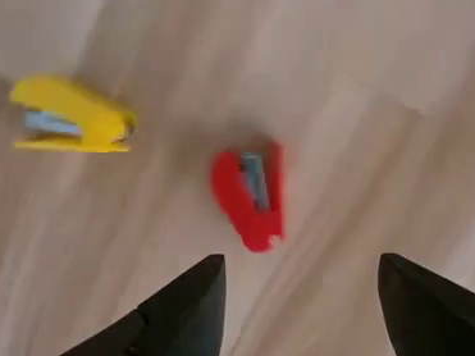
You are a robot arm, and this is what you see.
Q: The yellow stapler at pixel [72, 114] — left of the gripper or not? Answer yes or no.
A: Yes.
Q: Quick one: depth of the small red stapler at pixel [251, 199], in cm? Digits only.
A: 14.6
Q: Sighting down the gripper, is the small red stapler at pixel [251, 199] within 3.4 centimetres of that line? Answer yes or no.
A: Yes.
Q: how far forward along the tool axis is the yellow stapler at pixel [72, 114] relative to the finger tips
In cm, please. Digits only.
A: 4.1
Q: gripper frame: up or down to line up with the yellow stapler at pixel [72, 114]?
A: up
